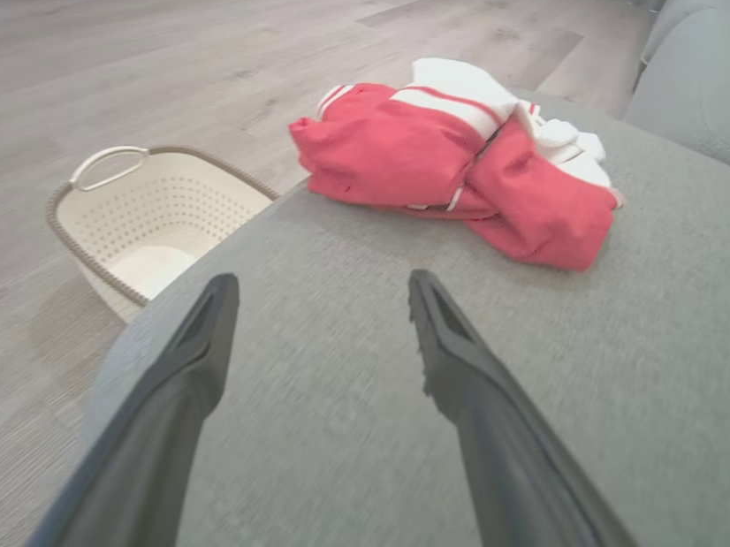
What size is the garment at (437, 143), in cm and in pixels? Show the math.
Real span ~ 19.5 cm
Edge pixels: (319, 104), (618, 203)
Apparent span = sqrt((618 - 319)**2 + (203 - 104)**2) = 315 px
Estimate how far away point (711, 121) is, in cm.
53.4
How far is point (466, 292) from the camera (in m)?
0.214
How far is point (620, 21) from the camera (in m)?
2.344
